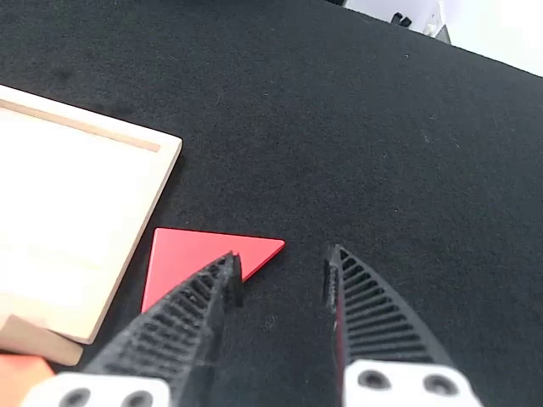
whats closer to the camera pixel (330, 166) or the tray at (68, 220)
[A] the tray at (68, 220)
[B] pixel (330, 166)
A
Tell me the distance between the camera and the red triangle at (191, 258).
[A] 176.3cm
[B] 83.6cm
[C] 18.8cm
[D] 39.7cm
C
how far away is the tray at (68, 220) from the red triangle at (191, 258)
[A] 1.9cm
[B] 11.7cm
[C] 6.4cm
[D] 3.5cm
C
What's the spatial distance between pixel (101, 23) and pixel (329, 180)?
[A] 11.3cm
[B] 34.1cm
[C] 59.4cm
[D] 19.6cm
D
